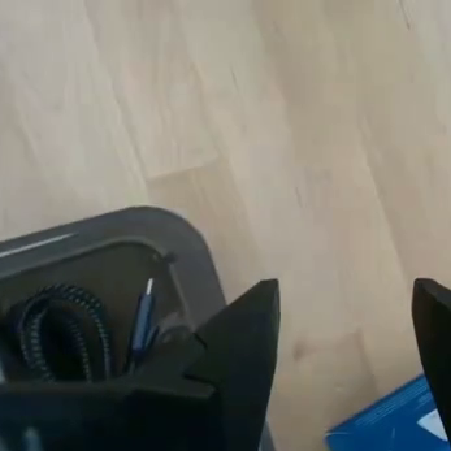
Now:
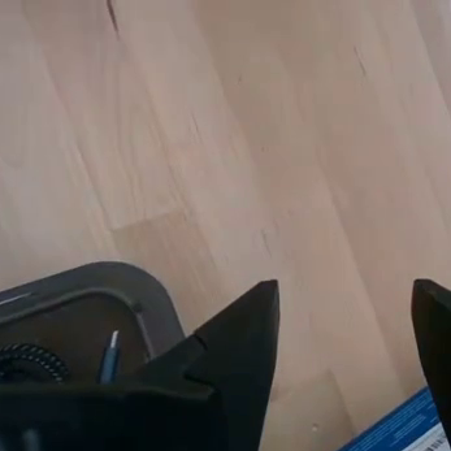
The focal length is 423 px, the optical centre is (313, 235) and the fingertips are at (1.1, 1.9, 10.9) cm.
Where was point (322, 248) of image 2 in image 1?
[355, 210]
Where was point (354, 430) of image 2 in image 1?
[378, 392]
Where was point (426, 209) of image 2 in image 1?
out of view
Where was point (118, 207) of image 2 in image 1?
[154, 156]
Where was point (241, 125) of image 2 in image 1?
[279, 78]
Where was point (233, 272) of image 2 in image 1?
[265, 227]
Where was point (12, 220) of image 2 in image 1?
[51, 162]
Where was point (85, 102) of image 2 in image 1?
[122, 47]
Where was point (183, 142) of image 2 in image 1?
[221, 93]
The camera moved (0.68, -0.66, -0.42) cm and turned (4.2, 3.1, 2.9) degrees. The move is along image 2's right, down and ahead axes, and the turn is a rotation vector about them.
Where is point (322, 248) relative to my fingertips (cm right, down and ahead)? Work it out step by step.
In image 1: (355, 210)
Lens distortion: small
Corrected for the turn = (355, 210) rotated by (-4.2, -3.1, -2.9) degrees = (331, 240)
Shift in x = 331 - 322 = 9 px, too small to triangulate
Depth by eye ≈ 29.4 cm
Right of the camera = (x - centre x) * depth / focal length = (322 - 313) * 29.4 / 423 = 0.6 cm
Down from the camera = (y - centre y) * depth / focal length = (248 - 235) * 29.4 / 423 = 0.9 cm
From the fingertips = (right, down, depth) - fingertips = (0.6, 0.9, 29.4) - (1.1, 1.9, 10.9) = (-0.5, -1.0, 18.5) cm
Would closing now pinch that exact spot? no
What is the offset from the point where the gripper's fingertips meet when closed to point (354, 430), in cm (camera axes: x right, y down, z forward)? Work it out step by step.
In image 1: (378, 392)
Lens distortion: small
Corrected for the turn = (378, 392) rotated by (-4.2, -3.1, -2.9) degrees = (365, 424)
Shift in x = 365 - 354 = 11 px
Pixels from centre = 365 - 313 = 52 px
Depth = (focal length * move right - pixels from centre * move ahead) / shift = (423 * 0.68 - 52 * (-0.42)) / 11 = (287.64 - (-21.84)) / 11 = 309.48 / 11 = 28.1 cm
Right of the camera = (x - centre x) * depth / focal length = (354 - 313) * 28.1 / 423 = 2.7 cm
Down from the camera = (y - centre y) * depth / focal length = (430 - 235) * 28.1 / 423 = 13.0 cm
From the fingertips = (right, down, depth) - fingertips = (2.7, 13.0, 28.1) - (1.1, 1.9, 10.9) = (1.6, 11.1, 17.2) cm
Would closing now pinch that exact spot? no
